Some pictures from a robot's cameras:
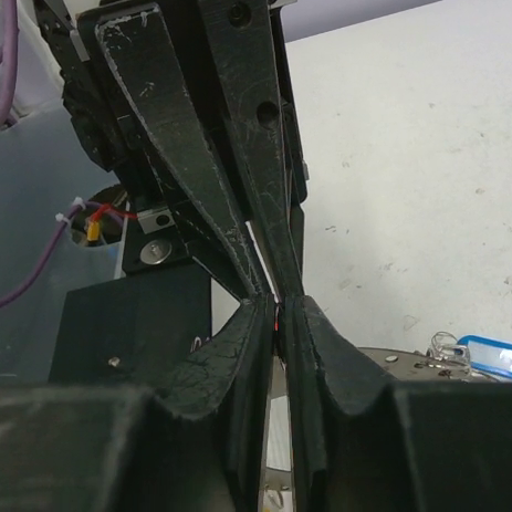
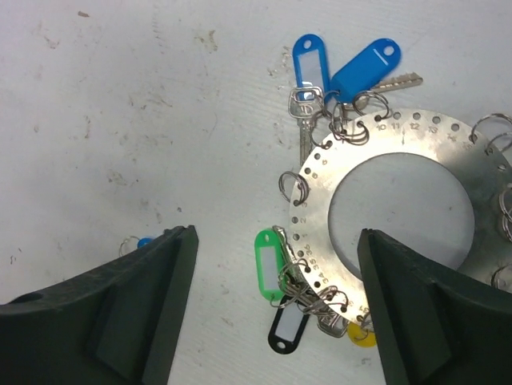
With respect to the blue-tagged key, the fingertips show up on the left side of the frame.
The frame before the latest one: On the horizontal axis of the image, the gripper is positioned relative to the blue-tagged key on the left.
